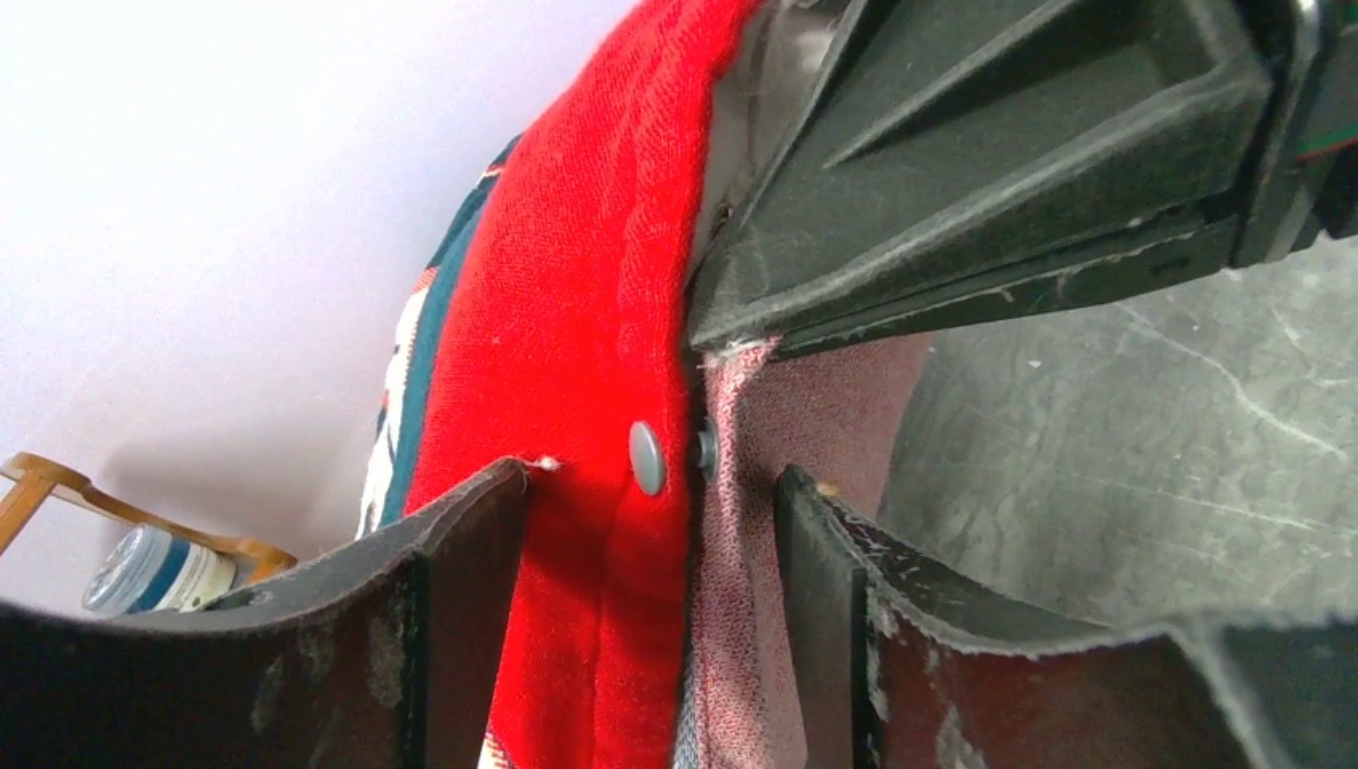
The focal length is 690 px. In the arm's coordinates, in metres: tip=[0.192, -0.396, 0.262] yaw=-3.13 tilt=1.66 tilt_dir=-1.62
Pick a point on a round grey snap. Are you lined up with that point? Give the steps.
Round grey snap: at (642, 447)
Where the gripper would land if lowered straight down: (648, 470)
Gap right in the picture ≈ 0.013 m
Gap up in the picture ≈ -0.013 m, ignoring height (the point only appears above the landing spot because of the viewpoint)
Picture right, in the arm's axes = (cos(yaw), sin(yaw)) = (cos(-3.13), sin(-3.13)) = (-1.000, -0.012)
Picture up, in the arm's axes = (-sin(yaw), cos(yaw)) = (0.012, -1.000)
Move = gap right * picture right + gap up * picture up = 0.013 * (-1.000, -0.012) + (-0.013) * (0.012, -1.000) = (-0.013, 0.013) m
Target = tip + move = (0.192, -0.396) + (-0.013, 0.013) = (0.179, -0.383) m
Length of the move = sqrt((-0.013)^2 + 0.013^2) = 0.018 m
Lined up (within 0.02 m)? 0.018 < 0.02, so yes
